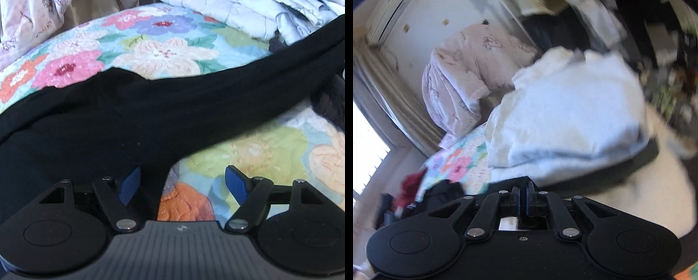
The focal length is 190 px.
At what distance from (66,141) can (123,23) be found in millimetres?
398

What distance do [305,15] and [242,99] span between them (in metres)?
0.201

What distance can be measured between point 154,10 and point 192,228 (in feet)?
1.991

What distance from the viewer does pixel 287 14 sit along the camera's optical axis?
0.790 ft

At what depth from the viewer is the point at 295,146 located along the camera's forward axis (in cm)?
16.9

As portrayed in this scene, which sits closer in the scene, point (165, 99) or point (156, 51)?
point (165, 99)

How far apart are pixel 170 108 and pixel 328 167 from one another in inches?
7.08

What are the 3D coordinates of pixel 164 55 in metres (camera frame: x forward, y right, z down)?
(0.294, -0.014, -0.138)

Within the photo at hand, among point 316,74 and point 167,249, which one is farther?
point 316,74

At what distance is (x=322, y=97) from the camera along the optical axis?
0.185m

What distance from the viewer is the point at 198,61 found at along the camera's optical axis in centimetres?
27.6

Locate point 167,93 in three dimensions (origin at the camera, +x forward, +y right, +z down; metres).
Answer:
(0.208, -0.005, -0.051)

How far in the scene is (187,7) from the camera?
17.39 inches

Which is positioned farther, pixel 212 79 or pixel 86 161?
pixel 212 79

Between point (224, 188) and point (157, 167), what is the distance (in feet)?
0.198

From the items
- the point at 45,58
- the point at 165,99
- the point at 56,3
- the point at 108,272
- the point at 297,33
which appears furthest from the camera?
the point at 56,3

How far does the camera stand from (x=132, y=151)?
0.171 meters

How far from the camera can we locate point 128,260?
46 millimetres

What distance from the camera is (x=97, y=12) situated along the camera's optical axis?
2.137ft

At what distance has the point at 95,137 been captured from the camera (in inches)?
7.22

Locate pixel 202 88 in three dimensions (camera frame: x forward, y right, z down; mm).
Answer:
(202, 32, -56)

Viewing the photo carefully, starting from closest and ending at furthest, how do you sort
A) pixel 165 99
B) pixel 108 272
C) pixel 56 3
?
pixel 108 272 → pixel 165 99 → pixel 56 3

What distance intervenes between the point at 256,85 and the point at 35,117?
27.7 centimetres
